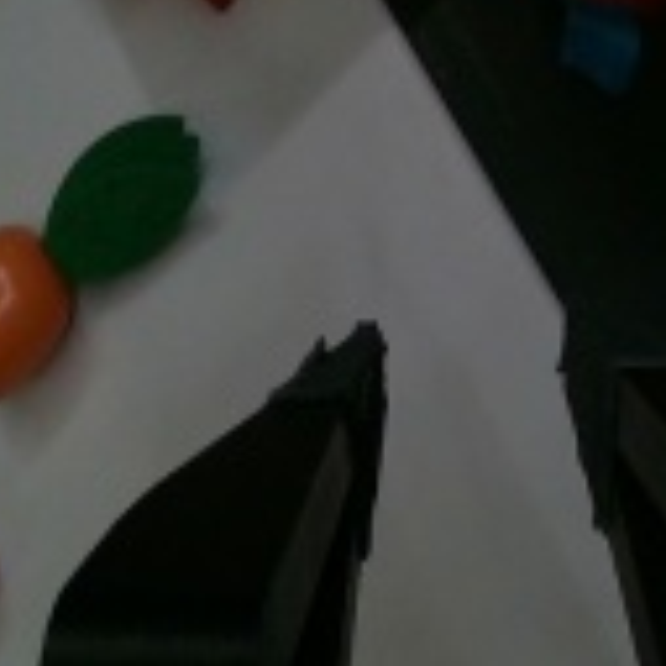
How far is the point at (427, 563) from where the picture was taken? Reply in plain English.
The depth of the point at (427, 563) is 9.8 inches.

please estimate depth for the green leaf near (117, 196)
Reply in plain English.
The estimated depth of the green leaf near (117, 196) from the camera is 10.8 inches.

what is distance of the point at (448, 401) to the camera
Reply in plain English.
The point at (448, 401) lies at roughly 10.0 inches from the camera.

